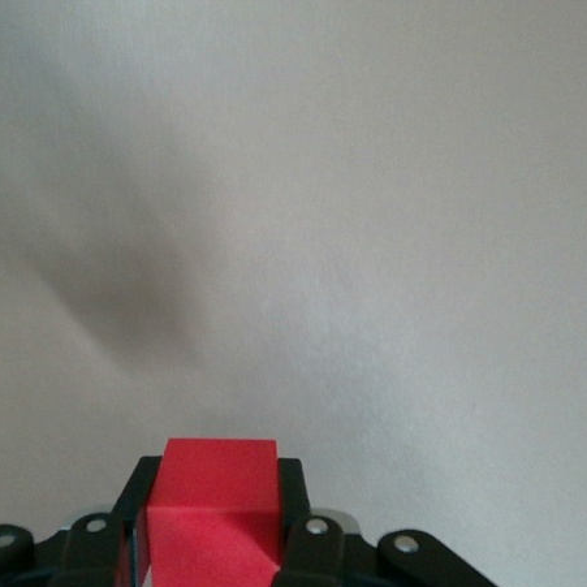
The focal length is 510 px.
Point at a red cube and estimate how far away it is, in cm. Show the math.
Location: (214, 517)
Edges: (149, 525), (280, 525)
Span in pixels = 280 - 149 = 131 px
Real span ≈ 3.3 cm
Distance from the camera = focal length · real span / span in pixels = 510 · 3.3 / 131 = 12.8 cm
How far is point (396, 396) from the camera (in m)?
0.240
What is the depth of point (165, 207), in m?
0.205
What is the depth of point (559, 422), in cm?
25.2
